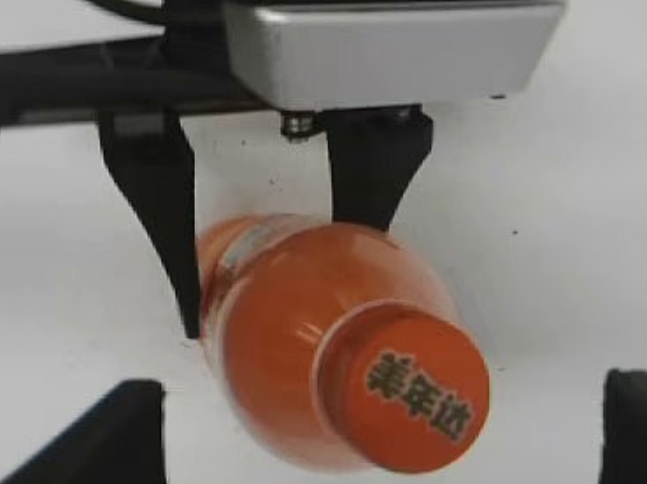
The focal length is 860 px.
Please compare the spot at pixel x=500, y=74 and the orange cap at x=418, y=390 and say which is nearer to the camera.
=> the orange cap at x=418, y=390
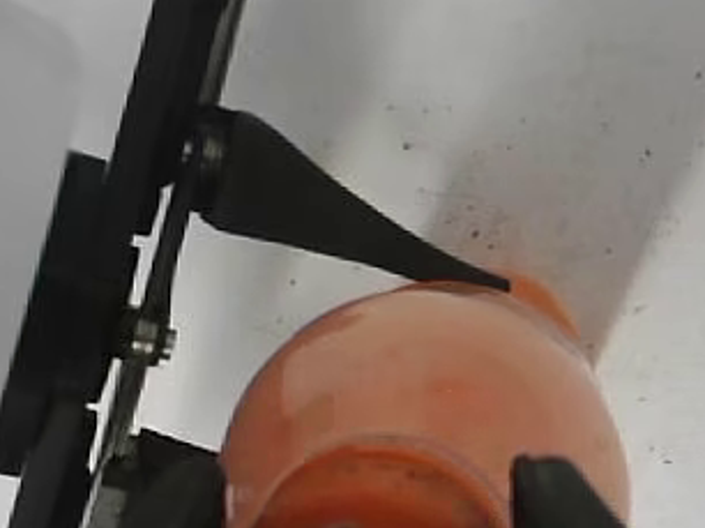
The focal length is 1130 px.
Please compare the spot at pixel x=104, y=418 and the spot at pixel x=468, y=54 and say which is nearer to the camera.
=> the spot at pixel x=104, y=418
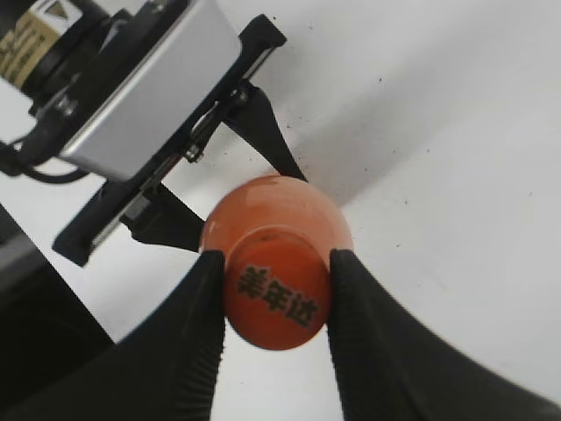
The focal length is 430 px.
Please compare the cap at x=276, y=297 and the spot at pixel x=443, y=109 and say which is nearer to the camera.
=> the cap at x=276, y=297
